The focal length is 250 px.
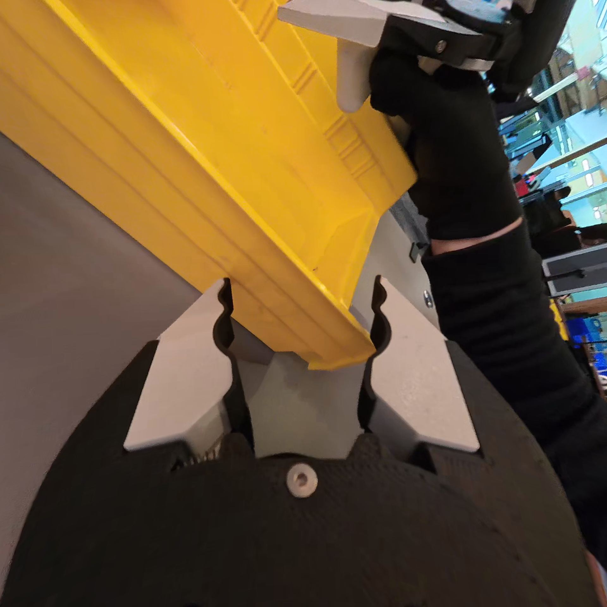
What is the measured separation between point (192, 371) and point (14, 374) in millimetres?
102

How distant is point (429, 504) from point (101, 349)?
158 mm

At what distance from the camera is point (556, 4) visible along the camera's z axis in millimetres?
158

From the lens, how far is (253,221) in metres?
0.109

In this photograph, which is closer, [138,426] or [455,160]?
[138,426]

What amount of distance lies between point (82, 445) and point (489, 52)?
287 millimetres

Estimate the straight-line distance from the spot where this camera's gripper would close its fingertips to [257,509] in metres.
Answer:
0.119

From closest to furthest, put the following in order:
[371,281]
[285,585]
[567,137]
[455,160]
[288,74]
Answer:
[285,585] → [455,160] → [288,74] → [371,281] → [567,137]

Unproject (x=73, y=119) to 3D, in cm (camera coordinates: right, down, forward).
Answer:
(-9.3, -7.4, 10.3)

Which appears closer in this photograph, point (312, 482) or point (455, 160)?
point (312, 482)

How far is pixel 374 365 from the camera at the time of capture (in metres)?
0.079

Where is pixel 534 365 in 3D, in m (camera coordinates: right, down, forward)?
(0.235, 0.063, 0.259)

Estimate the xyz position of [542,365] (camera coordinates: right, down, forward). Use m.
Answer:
(0.242, 0.063, 0.258)

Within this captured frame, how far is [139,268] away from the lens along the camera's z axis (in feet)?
0.516

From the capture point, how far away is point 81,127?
10.4 centimetres

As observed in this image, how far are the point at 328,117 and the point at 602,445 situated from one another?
0.416 metres

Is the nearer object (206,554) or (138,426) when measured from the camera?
(206,554)

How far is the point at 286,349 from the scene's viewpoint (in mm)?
191

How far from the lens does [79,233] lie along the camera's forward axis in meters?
0.141

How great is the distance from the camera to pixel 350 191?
0.913ft

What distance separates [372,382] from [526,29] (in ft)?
0.858

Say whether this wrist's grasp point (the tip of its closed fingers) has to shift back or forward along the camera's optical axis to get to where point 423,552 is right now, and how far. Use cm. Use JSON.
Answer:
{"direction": "back", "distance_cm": 11.1}

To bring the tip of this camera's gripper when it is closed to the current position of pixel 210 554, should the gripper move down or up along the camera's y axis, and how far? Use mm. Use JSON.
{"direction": "down", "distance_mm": 55}

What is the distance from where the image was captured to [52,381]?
0.394ft

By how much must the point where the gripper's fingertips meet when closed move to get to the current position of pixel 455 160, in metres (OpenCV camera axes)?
(0.120, -0.098, 0.050)

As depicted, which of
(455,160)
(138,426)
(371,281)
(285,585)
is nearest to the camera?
(285,585)

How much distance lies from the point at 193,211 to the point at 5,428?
121 millimetres
